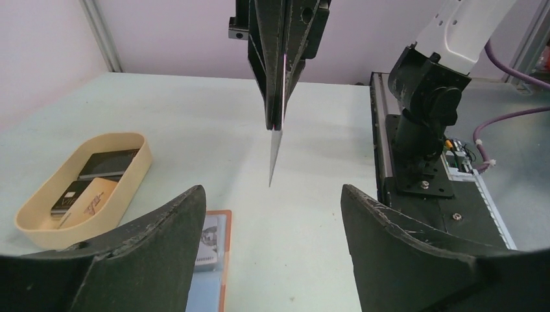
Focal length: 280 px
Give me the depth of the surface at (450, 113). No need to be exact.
34 cm

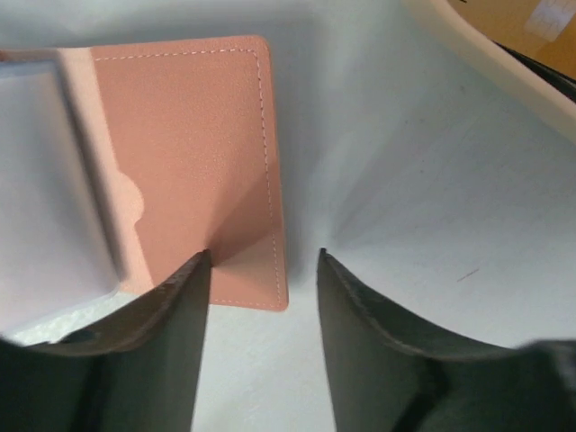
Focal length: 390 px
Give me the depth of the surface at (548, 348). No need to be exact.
3 cm

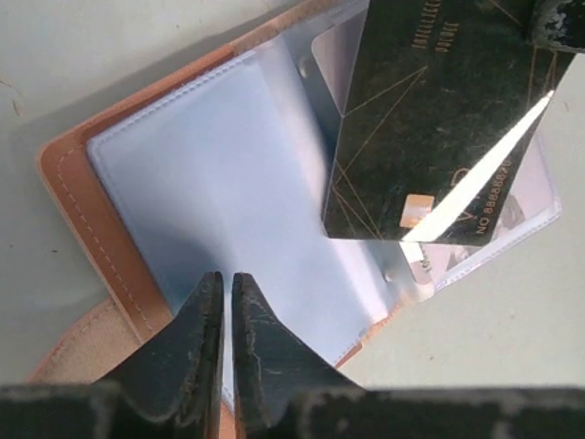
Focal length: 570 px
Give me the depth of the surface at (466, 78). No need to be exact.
15 cm

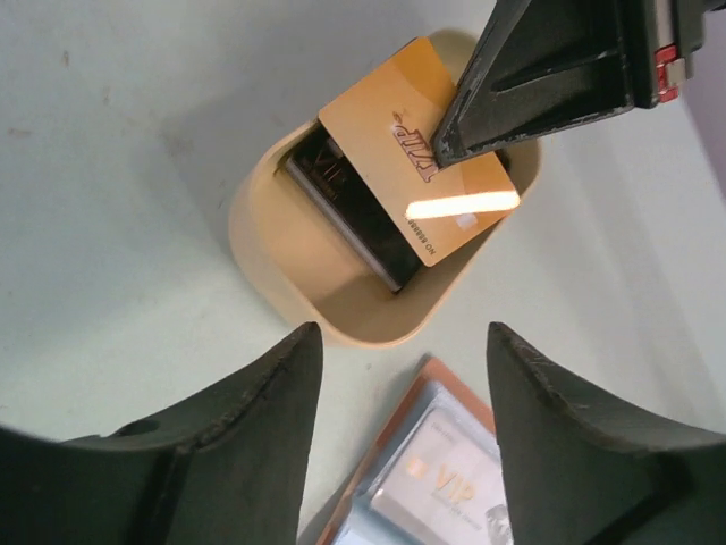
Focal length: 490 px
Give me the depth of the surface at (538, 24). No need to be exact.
18 cm

